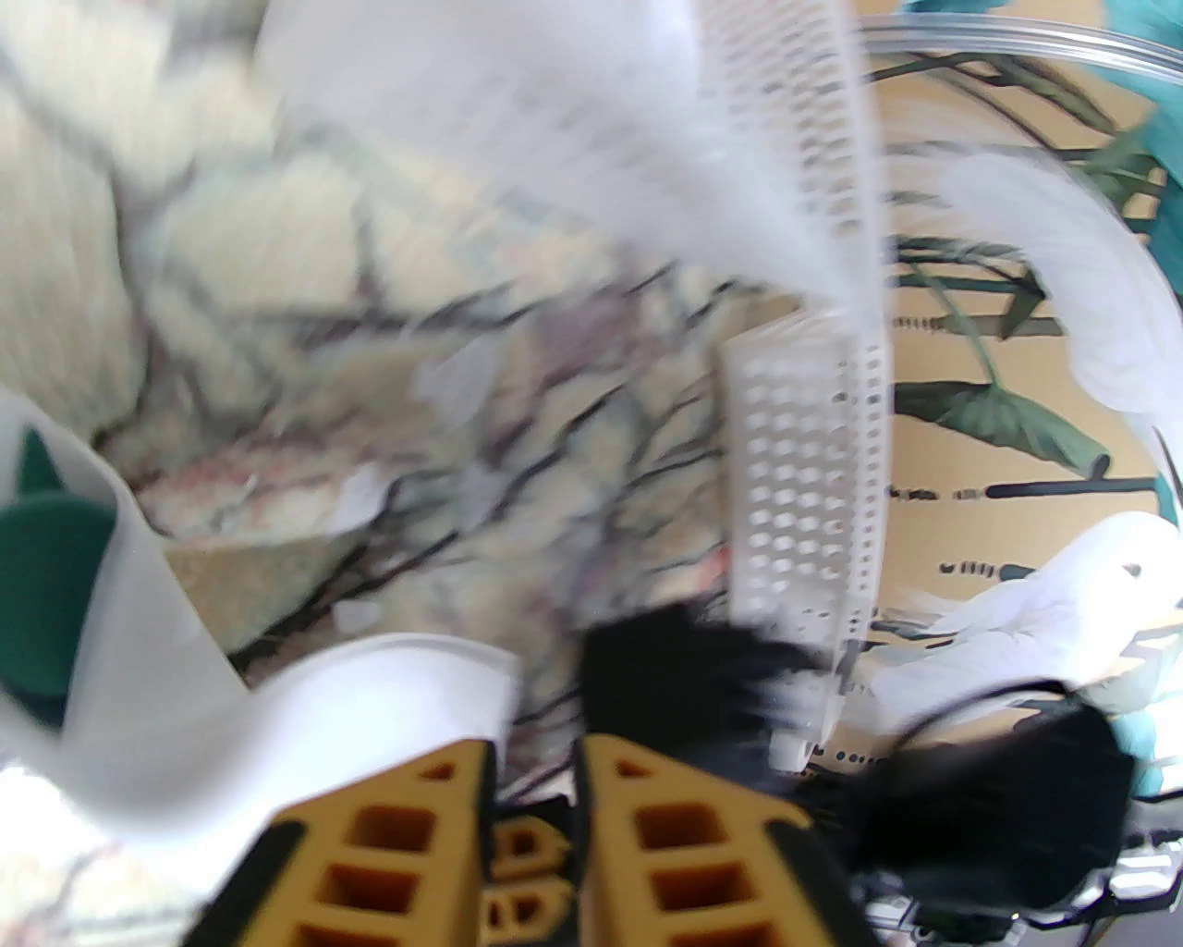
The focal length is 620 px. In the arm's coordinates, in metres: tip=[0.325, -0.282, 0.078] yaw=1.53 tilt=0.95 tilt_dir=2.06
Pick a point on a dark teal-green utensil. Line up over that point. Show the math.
Dark teal-green utensil: at (37, 573)
Spot straight below the gripper: (277, 634)
Offset right in the image: about -0.059 m
Offset up in the image: about 0.023 m
Image right, in the arm's axes = (cos(yaw), sin(yaw)) = (cos(1.53), sin(1.53)) = (0.041, 0.999)
Image up, in the arm's axes = (-sin(yaw), cos(yaw)) = (-0.999, 0.041)
Move = offset right * image right + offset up * image up = -0.059 * (0.041, 0.999) + 0.023 * (-0.999, 0.041) = (-0.025, -0.058) m
New position = tip + move = (0.325, -0.282) + (-0.025, -0.058) = (0.300, -0.340) m
Length of the move = sqrt((-0.025)^2 + (-0.058)^2) = 0.063 m
Already lined up (within 0.02 m)? 0.063 >= 0.02, so no
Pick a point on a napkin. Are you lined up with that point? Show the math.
Napkin: at (305, 704)
Spot straight below the gripper: (277, 634)
Offset right in the image: about 0.006 m
Offset up in the image: about -0.022 m
Image right, in the arm's axes = (cos(yaw), sin(yaw)) = (cos(1.53), sin(1.53)) = (0.041, 0.999)
Image up, in the arm's axes = (-sin(yaw), cos(yaw)) = (-0.999, 0.041)
Move = offset right * image right + offset up * image up = 0.006 * (0.041, 0.999) + (-0.022) * (-0.999, 0.041) = (0.022, 0.005) m
New position = tip + move = (0.325, -0.282) + (0.022, 0.005) = (0.347, -0.277) m
Length of the move = sqrt(0.022^2 + 0.005^2) = 0.023 m
Lined up (within 0.02 m)? 0.023 >= 0.02, so no
